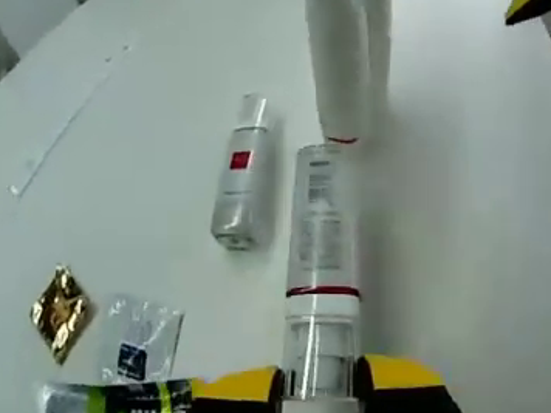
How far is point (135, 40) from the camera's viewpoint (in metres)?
0.446

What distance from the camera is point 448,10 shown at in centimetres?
33.1

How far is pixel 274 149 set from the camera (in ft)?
0.823

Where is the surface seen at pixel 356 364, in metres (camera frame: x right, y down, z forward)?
(0.028, 0.055, 0.102)

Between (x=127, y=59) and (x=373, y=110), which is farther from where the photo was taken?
(x=127, y=59)

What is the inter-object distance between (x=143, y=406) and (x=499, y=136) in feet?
1.084

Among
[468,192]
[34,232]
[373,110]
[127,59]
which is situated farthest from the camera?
[127,59]

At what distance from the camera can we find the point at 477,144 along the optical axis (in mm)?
219

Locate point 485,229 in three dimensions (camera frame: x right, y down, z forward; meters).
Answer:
(0.138, 0.015, 0.185)

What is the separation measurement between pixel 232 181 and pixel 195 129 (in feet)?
0.350

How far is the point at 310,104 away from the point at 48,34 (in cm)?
94.8

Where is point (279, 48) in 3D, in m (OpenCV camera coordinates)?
(0.002, -0.174, 0.334)

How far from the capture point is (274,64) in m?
0.319

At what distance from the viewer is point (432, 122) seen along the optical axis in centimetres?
23.9

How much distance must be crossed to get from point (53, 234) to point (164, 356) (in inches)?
7.09

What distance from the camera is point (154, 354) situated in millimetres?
190

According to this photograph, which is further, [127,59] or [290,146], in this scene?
[127,59]

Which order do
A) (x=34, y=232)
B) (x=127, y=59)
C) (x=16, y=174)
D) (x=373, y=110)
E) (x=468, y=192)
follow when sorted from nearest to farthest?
1. (x=468, y=192)
2. (x=373, y=110)
3. (x=34, y=232)
4. (x=16, y=174)
5. (x=127, y=59)

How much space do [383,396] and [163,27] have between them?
545 mm

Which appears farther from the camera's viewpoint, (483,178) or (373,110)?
(373,110)

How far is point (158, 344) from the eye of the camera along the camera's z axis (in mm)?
194

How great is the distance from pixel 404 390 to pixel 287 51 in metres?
0.334

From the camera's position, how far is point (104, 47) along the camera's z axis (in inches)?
18.71
